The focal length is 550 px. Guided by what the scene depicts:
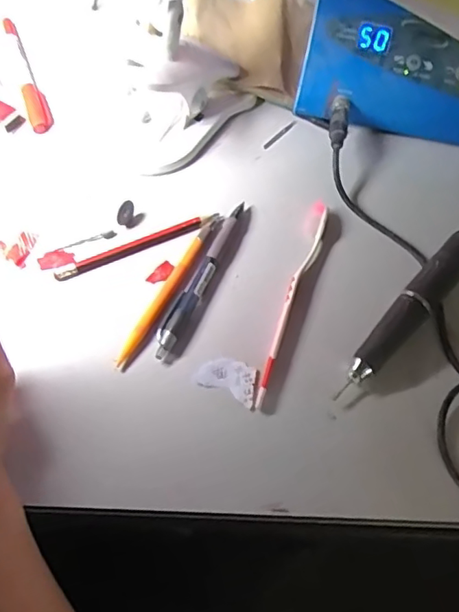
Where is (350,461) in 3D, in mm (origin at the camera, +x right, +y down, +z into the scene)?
(79, 102, 358)

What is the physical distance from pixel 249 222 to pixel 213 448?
6.99 inches

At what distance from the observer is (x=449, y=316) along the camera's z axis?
40.9 centimetres

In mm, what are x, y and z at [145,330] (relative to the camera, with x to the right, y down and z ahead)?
(-59, 17, 388)

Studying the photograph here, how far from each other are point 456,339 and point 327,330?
0.10 metres

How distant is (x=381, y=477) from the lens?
0.35 meters

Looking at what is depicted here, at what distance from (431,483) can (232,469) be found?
0.13 meters

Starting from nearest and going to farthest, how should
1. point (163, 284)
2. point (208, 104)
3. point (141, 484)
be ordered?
point (141, 484)
point (163, 284)
point (208, 104)

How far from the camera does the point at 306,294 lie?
405 millimetres

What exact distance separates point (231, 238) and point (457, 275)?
6.71 inches

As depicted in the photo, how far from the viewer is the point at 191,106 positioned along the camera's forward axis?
440 millimetres

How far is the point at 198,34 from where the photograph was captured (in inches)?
19.32

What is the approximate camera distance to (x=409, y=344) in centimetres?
38.4

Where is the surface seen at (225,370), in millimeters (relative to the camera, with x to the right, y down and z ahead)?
(-3, 45, 382)

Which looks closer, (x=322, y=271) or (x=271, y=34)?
(x=322, y=271)

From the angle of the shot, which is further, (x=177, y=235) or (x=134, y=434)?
(x=177, y=235)

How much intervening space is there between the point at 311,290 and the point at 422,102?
191mm

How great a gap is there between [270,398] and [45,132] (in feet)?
0.95

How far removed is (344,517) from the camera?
346 mm

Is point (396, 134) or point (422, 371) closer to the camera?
point (422, 371)

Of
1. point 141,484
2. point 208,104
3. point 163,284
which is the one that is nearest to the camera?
point 141,484

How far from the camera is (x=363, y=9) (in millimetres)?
424

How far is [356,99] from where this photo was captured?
45.6 centimetres
